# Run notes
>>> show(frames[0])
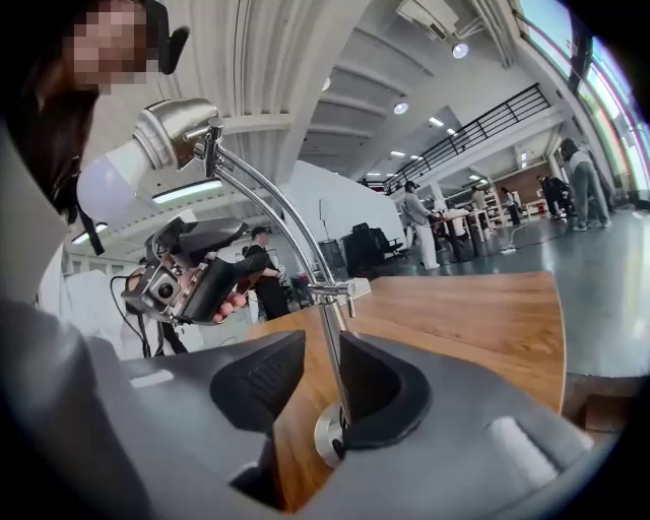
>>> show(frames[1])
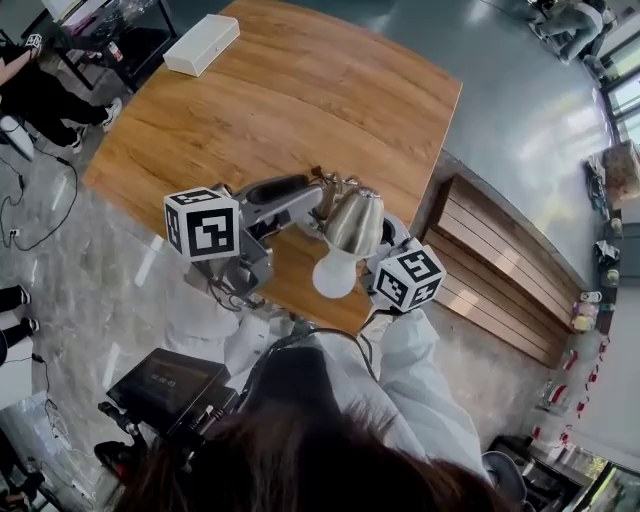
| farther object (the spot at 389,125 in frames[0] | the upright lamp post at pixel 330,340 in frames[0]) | The spot at 389,125 in frames[0]. |
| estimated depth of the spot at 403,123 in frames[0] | 15.7 feet. |
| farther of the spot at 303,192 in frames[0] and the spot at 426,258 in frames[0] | The spot at 303,192 in frames[0]. |
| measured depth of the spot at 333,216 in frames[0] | 12.6 feet. |
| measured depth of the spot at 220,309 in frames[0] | 0.5 feet. |
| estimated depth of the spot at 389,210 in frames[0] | 16.2 feet. |
